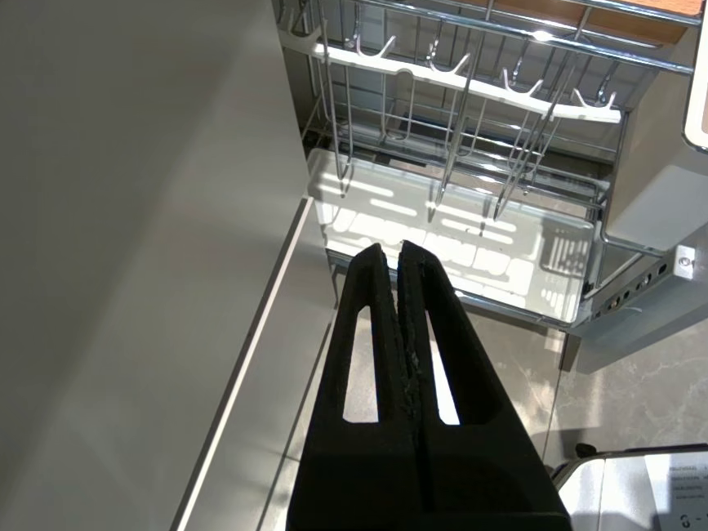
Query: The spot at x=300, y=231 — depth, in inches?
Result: I'd say 20.3 inches.
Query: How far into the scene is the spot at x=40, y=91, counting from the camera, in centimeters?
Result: It's 16.8 centimeters away.
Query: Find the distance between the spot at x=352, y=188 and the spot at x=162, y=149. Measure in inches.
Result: Somewhere around 21.3 inches.
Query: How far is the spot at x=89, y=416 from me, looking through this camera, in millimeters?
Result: 239 millimeters from the camera.
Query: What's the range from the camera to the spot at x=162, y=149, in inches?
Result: 9.7 inches from the camera.
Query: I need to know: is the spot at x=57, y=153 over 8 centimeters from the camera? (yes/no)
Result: Yes.
